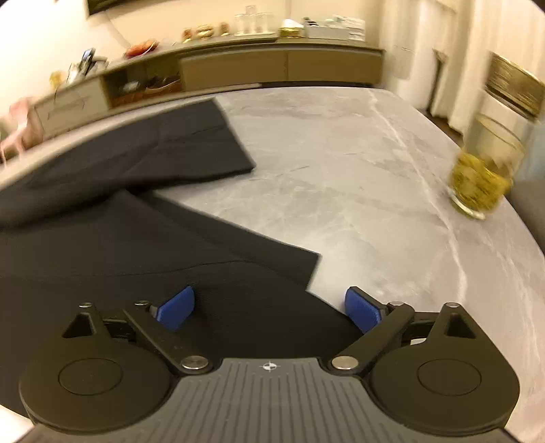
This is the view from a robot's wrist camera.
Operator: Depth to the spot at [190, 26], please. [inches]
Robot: 44.3 inches
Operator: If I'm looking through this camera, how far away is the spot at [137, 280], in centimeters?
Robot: 12.9 centimeters
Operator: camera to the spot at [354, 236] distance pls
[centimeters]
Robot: 16.3 centimeters
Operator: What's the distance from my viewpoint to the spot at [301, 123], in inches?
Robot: 10.5 inches
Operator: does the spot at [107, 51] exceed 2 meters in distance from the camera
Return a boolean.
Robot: False
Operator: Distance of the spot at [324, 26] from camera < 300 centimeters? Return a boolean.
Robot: True
